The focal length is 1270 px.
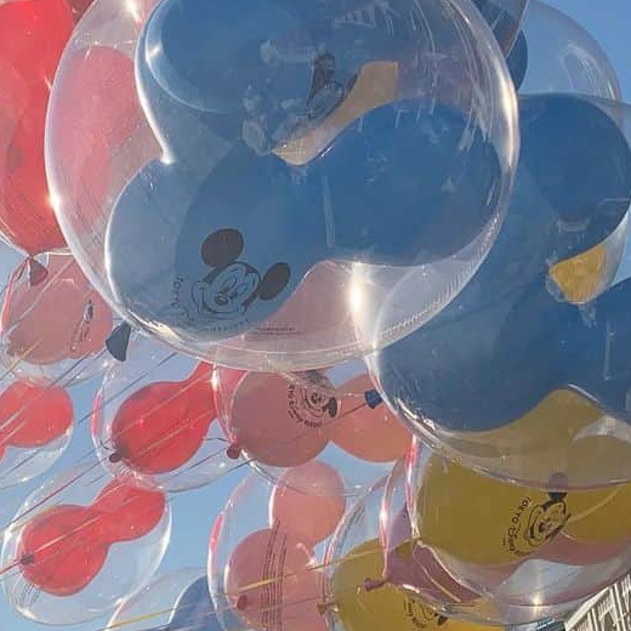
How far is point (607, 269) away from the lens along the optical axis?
12.1 ft

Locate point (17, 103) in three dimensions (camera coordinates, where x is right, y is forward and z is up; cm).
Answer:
(-99, 411, 70)

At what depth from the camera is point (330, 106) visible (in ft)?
9.79

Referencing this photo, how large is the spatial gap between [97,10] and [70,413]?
2.84 metres

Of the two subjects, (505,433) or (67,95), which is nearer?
(67,95)

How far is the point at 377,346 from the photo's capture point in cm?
342

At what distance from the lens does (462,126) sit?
9.96ft

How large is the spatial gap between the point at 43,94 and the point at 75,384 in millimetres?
1684

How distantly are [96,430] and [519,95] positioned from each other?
2576 mm

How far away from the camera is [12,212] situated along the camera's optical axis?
4180mm

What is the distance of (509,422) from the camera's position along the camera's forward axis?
3710 mm

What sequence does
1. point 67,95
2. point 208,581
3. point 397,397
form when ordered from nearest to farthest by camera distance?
point 67,95, point 397,397, point 208,581

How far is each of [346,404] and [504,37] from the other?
1749mm

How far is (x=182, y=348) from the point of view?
10.8 ft

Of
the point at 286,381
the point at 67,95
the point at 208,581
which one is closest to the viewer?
the point at 67,95

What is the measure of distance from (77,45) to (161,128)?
46 centimetres

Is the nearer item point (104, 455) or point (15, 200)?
point (15, 200)

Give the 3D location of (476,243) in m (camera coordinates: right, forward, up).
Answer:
(0.40, 3.23, 0.18)

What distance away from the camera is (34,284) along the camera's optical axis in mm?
4674

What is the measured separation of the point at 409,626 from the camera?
556 cm

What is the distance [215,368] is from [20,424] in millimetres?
951

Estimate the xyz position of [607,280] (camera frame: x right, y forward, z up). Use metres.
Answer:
(0.82, 3.67, 0.10)

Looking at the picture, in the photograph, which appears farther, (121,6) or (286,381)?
(286,381)
